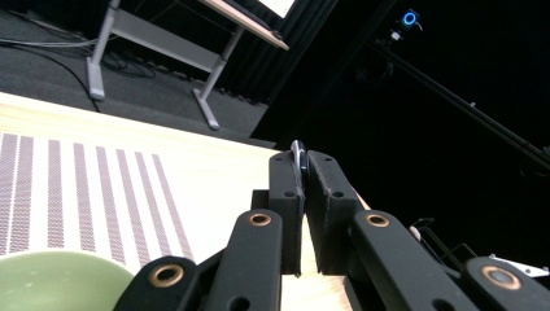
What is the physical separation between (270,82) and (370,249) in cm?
280.5

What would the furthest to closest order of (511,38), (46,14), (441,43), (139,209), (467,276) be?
1. (46,14)
2. (441,43)
3. (511,38)
4. (139,209)
5. (467,276)

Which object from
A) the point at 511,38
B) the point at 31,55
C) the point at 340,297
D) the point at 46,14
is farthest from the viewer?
the point at 46,14

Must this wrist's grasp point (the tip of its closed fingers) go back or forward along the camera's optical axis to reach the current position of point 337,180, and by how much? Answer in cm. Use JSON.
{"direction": "back", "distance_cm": 2.7}

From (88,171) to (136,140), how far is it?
95 mm

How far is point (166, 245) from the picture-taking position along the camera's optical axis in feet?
0.961

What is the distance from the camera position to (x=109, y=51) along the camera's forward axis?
79.68 inches

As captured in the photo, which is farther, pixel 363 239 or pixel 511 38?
pixel 511 38

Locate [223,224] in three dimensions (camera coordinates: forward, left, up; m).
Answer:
(0.367, 0.067, -0.090)

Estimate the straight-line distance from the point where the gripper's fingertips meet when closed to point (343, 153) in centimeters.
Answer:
166.6

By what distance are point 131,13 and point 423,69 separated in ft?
5.945

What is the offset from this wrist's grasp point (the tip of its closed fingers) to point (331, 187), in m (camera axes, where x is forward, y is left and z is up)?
(-0.032, -0.007, -0.002)

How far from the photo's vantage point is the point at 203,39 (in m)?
2.109

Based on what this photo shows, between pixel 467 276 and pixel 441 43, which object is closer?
pixel 467 276

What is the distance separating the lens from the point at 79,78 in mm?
1583

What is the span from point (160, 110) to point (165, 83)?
1.427 feet

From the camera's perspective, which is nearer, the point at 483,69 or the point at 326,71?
the point at 483,69

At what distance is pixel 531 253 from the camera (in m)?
1.062

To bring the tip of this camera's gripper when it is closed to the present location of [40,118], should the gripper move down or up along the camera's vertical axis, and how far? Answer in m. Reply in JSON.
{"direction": "up", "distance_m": 0.051}

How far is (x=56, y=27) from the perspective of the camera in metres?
1.815

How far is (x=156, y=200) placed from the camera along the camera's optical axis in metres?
0.331

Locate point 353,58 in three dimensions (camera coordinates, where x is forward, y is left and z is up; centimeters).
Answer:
(162.3, -45.3, 56.1)

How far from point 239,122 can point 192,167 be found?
77.19 inches

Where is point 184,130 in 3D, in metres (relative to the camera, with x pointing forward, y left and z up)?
(1.790, 0.573, 0.163)

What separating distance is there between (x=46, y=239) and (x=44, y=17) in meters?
2.195

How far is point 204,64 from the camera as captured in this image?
2.067 metres

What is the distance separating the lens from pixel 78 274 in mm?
176
